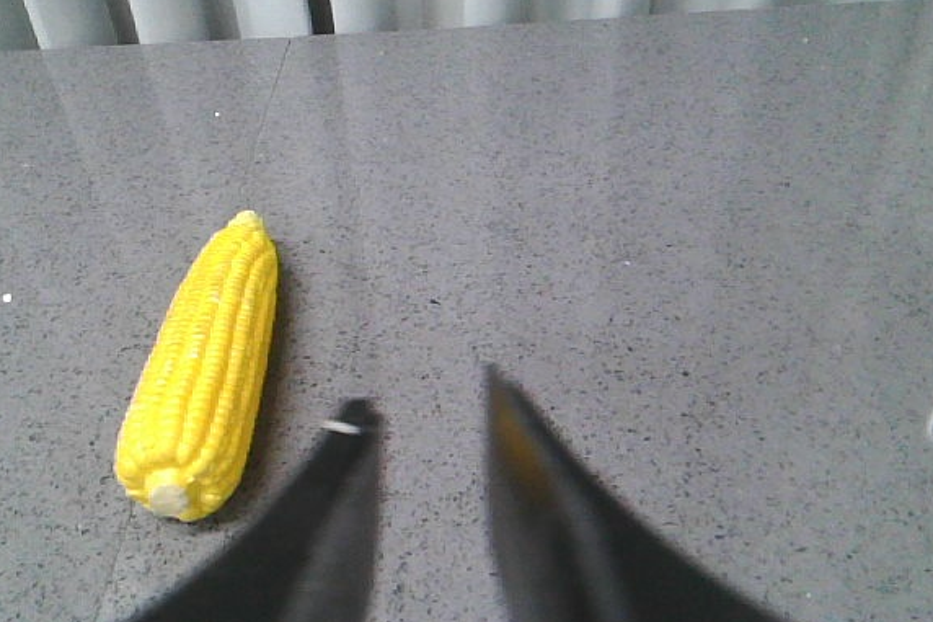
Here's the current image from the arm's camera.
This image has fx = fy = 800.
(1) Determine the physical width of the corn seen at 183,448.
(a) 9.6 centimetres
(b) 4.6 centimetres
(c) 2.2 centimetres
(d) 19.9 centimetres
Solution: b
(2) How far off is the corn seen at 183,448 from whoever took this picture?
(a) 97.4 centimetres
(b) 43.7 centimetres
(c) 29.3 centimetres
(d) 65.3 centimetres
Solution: c
